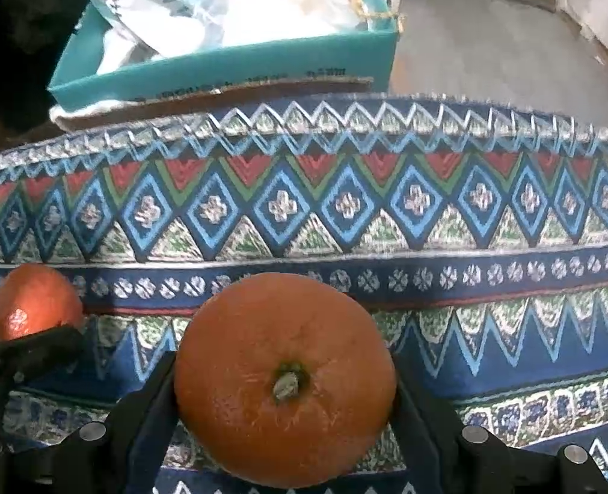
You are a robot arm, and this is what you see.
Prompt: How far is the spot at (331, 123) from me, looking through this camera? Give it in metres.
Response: 0.200 m from the camera.

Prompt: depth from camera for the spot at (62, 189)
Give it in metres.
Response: 0.194 m or so.

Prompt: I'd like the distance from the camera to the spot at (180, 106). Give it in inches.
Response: It's 13.0 in away.

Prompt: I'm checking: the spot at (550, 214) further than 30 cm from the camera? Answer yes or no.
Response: no

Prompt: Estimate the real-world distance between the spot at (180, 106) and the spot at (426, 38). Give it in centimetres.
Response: roughly 86.0 cm

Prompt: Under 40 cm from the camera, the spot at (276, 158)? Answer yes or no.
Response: yes

